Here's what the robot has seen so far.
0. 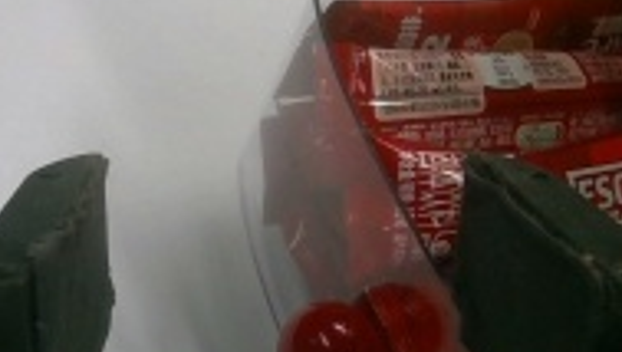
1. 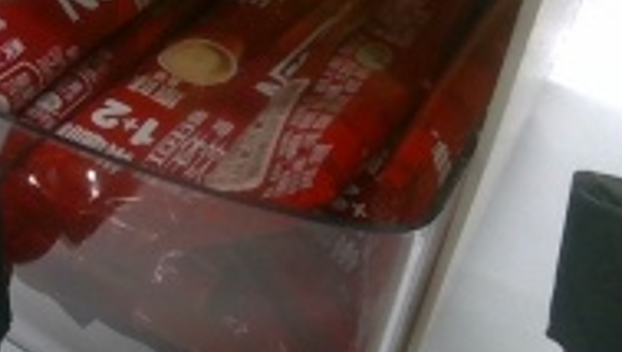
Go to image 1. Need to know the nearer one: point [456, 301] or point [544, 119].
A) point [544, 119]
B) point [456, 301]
B

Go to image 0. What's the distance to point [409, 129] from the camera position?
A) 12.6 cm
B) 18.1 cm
A

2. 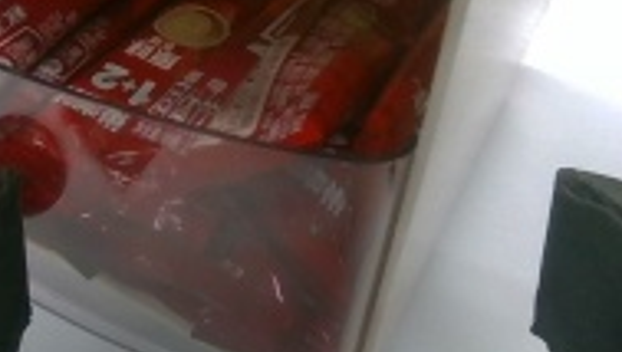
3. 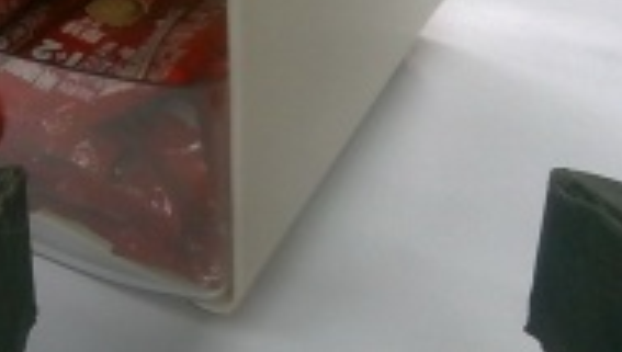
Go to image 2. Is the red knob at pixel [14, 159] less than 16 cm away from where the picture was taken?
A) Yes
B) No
A

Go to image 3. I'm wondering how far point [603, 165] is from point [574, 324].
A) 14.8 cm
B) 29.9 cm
A

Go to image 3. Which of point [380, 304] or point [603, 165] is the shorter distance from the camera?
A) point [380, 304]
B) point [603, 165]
A

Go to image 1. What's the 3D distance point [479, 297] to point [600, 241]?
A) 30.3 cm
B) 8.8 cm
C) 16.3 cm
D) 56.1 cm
B

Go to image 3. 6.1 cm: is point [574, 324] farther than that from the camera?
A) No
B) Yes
B

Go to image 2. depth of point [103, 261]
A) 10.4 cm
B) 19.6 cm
A

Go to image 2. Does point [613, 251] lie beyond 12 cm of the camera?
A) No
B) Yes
A

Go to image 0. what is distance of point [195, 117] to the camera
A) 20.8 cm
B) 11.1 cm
A

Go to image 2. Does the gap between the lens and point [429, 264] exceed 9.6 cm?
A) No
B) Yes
B

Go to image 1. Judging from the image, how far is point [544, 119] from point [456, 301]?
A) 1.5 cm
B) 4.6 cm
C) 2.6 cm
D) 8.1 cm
D

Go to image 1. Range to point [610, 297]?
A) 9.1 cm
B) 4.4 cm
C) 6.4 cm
A

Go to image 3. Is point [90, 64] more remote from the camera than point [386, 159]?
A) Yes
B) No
B

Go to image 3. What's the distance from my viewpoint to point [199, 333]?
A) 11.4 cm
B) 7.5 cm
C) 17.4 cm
C

